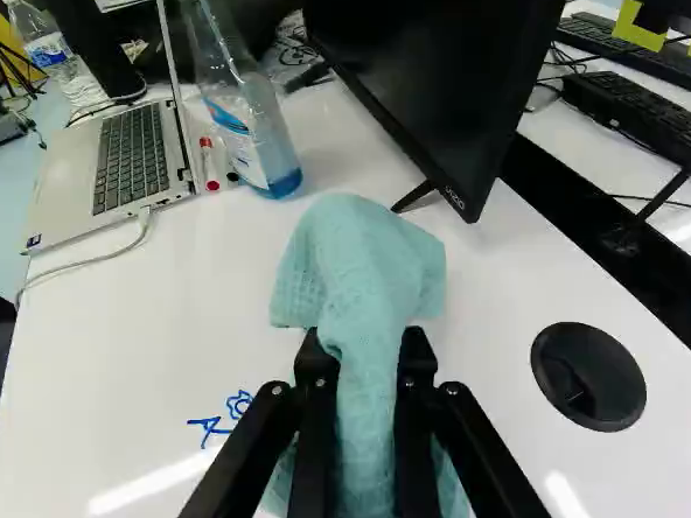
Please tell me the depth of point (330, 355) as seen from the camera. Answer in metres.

The range from the camera to point (330, 355) is 0.121 m.

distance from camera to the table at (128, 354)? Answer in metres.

The table at (128, 354) is at a depth of 0.276 m.

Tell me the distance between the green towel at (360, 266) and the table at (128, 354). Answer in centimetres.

The distance of the green towel at (360, 266) from the table at (128, 354) is about 27.8 cm.

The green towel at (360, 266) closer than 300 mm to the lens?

Yes.

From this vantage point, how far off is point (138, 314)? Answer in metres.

The camera sees point (138, 314) at a depth of 0.302 m.

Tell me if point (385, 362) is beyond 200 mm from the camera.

No.

